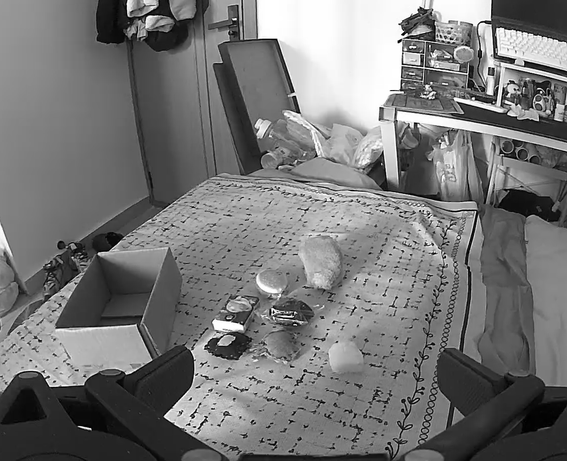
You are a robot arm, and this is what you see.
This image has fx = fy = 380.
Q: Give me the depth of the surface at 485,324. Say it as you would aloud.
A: Fifty-three centimetres
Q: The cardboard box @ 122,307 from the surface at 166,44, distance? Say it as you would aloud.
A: One hundred thirty-five centimetres
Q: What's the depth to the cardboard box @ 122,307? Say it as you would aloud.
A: Sixty-four centimetres
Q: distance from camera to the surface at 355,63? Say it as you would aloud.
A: One hundred thirty-one centimetres
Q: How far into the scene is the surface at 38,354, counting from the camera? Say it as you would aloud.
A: Fifty-four centimetres
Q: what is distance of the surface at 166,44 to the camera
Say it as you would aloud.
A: One hundred fifty-three centimetres
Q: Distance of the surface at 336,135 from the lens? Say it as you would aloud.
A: One hundred twenty-five centimetres
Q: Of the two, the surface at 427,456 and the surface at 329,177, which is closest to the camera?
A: The surface at 427,456
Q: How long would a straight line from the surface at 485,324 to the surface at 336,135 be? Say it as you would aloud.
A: Eighty-eight centimetres
